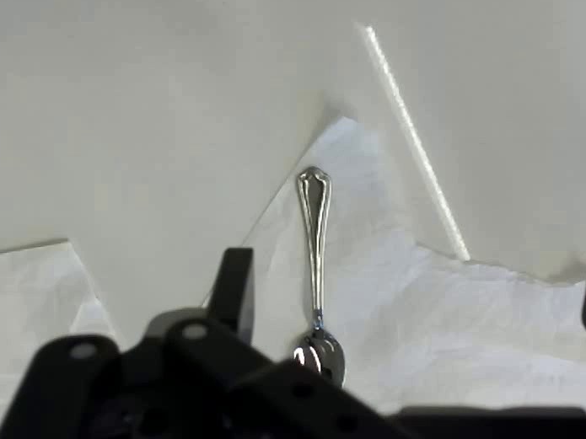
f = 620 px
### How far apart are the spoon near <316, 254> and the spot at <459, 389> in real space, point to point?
14.2 centimetres

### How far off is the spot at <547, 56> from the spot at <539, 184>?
7.2 centimetres

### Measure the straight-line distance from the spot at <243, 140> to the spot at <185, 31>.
6.7 centimetres

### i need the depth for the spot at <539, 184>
34.3 centimetres

